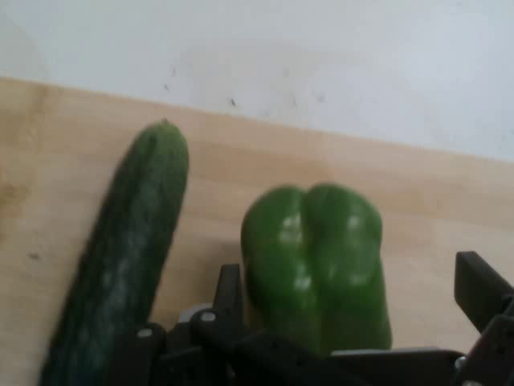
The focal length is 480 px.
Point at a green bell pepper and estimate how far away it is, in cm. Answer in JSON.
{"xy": [317, 257], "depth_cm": 18.7}
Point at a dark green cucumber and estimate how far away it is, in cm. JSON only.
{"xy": [124, 257], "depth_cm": 18.5}
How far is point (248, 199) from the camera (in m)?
0.278
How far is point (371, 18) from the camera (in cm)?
34.9
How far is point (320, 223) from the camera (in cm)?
19.4
